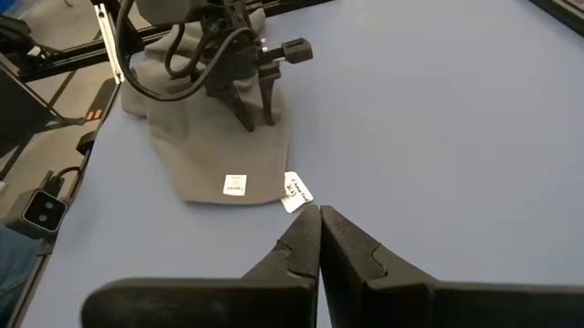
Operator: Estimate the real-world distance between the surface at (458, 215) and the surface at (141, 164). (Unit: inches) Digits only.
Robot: 15.4
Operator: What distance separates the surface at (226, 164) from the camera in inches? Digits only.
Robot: 14.5
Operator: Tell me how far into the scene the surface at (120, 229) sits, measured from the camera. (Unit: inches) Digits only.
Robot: 13.7
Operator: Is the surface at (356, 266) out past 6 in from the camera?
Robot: no
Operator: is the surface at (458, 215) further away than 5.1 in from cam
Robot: yes
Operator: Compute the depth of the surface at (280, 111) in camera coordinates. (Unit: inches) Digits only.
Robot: 16.1
